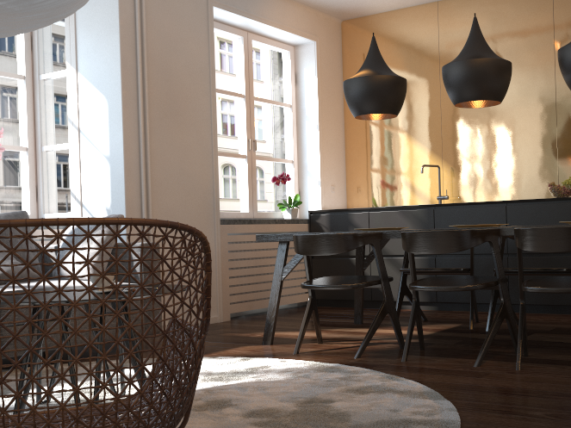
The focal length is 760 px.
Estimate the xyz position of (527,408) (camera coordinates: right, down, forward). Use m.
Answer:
(0.89, 0.72, 2.73)

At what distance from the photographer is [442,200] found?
22.9 ft

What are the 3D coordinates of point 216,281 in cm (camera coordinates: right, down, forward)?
(-54, 53, 602)

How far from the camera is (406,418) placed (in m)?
2.64

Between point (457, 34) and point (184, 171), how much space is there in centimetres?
289

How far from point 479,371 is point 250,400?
3.73ft

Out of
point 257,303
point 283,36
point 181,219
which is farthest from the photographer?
point 283,36

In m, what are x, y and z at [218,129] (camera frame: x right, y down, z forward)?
(-4.44, -5.61, 51.51)

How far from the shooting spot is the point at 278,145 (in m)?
54.1

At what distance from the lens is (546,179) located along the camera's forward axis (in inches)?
251

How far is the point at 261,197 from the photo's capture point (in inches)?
2078

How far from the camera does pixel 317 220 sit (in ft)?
22.8

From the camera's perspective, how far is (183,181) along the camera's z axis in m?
5.79

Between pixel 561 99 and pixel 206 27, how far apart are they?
299 centimetres

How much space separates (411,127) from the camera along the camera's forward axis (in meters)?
7.17

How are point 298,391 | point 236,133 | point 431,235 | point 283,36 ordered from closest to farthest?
point 298,391, point 431,235, point 283,36, point 236,133

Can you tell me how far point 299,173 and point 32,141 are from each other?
8.25 ft

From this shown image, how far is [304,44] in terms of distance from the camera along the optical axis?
289 inches

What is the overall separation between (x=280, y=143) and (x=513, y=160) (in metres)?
47.9

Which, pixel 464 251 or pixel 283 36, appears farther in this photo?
pixel 283 36

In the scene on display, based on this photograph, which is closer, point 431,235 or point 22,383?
point 22,383

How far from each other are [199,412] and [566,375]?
1.63 metres
